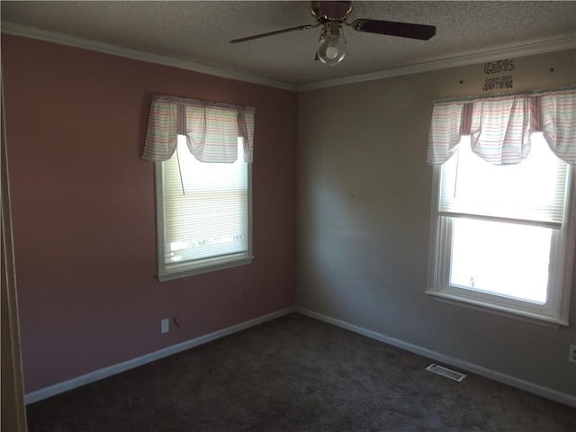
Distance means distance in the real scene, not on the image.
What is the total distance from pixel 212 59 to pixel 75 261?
6.12 ft

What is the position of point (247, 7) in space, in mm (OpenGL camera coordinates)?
(-213, 1110, -2164)

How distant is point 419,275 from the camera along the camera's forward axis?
11.5 ft

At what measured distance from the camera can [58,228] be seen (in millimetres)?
2793

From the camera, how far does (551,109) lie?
2701 millimetres

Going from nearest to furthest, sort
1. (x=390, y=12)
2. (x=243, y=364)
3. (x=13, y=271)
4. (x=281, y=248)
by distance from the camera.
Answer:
(x=13, y=271) < (x=390, y=12) < (x=243, y=364) < (x=281, y=248)

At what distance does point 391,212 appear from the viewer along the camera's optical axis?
3.64m

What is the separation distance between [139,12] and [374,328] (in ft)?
10.5

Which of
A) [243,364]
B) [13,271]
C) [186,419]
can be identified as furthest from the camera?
[243,364]

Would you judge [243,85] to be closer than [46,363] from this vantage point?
No

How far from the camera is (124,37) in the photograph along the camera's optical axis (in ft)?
8.91

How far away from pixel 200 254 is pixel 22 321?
4.61 ft

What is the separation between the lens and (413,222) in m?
3.50

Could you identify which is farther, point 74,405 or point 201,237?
point 201,237

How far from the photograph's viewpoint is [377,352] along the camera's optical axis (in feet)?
11.8

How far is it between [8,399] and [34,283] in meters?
2.06

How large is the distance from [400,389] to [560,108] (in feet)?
7.31

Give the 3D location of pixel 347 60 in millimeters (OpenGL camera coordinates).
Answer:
(479, 1241, -3248)

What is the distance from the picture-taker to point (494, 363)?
10.3 feet

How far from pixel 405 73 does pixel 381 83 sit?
240 millimetres

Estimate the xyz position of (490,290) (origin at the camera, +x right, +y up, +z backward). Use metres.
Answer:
(1.58, -0.58, -3.16)

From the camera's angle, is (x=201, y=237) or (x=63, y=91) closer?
(x=63, y=91)

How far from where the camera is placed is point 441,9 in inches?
86.0
